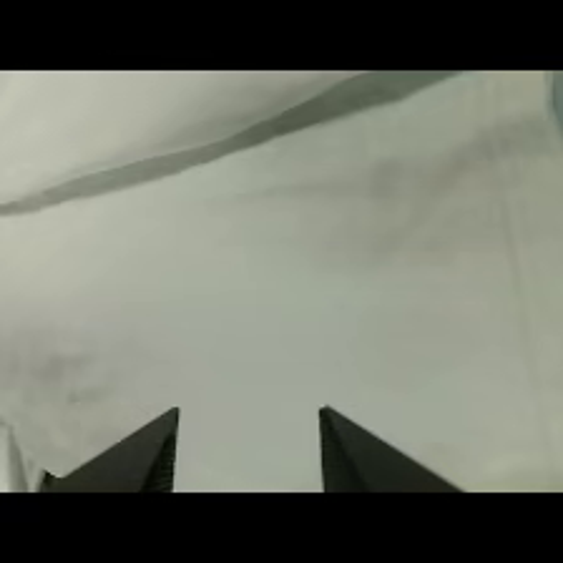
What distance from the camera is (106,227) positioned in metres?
0.36

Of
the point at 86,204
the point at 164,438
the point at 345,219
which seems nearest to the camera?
the point at 164,438

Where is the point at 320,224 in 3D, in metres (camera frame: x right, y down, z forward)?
(0.035, -0.041, 0.268)

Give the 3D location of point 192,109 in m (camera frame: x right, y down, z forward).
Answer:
(-0.027, -0.106, 0.301)

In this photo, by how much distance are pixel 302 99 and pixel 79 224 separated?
187mm

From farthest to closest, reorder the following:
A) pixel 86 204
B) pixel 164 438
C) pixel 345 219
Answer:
pixel 86 204 → pixel 345 219 → pixel 164 438

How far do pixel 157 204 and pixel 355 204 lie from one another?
127 millimetres

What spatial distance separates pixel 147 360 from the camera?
36.9 centimetres

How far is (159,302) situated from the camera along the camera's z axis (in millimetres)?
350

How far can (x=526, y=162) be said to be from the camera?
20.8cm

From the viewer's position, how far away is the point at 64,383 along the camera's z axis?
0.44 meters

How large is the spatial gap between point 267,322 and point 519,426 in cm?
12.6

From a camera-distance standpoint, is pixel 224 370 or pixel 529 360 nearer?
pixel 529 360

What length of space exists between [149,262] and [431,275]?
17.4cm

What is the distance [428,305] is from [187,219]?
14.3 cm

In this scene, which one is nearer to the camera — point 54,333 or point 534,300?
point 534,300

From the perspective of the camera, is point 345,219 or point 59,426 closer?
point 345,219

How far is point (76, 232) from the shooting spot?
15.16 inches

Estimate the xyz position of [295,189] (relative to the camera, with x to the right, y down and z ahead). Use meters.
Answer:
(0.024, -0.058, 0.272)

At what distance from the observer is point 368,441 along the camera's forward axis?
165mm

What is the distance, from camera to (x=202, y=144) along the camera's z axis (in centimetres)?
30.2

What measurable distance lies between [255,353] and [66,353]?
17.9 cm

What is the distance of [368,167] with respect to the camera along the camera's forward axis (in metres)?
0.25
